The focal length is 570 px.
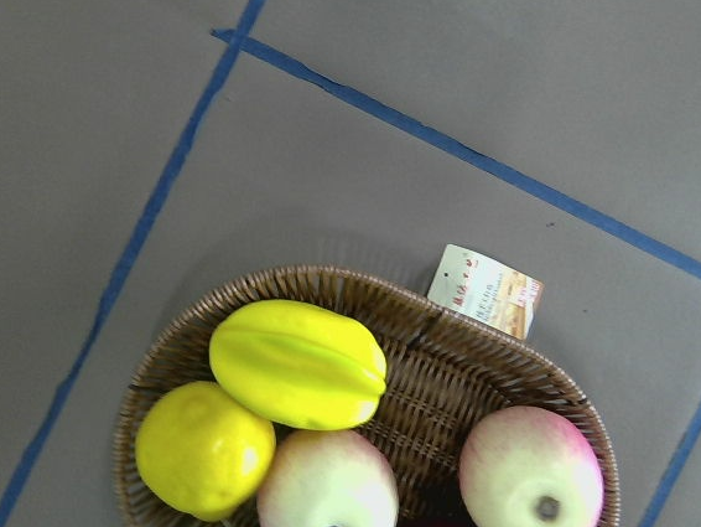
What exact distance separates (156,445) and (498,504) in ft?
0.62

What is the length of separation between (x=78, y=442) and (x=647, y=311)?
0.39m

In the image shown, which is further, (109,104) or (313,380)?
(109,104)

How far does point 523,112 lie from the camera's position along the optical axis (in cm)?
38.3

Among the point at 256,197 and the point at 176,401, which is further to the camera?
the point at 256,197

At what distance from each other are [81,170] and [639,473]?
43.2cm

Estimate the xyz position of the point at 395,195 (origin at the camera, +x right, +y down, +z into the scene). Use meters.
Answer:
(0.030, -0.046, 0.382)

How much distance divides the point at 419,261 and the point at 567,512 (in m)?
0.17

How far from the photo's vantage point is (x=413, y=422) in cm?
38.0

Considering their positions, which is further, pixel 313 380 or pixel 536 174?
pixel 536 174

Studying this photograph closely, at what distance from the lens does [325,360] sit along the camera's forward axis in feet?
1.03

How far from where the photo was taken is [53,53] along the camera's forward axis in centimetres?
36.4

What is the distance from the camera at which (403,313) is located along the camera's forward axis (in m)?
0.35

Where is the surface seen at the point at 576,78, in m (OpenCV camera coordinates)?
(0.152, -0.125, 0.383)

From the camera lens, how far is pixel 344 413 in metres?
0.32

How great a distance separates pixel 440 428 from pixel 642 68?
0.913ft

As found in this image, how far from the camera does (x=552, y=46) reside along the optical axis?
1.250 feet

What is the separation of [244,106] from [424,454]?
0.846 feet

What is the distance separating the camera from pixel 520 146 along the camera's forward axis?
384mm

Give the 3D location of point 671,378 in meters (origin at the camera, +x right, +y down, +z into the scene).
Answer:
(0.224, 0.080, 0.401)

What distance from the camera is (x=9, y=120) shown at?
0.37 metres
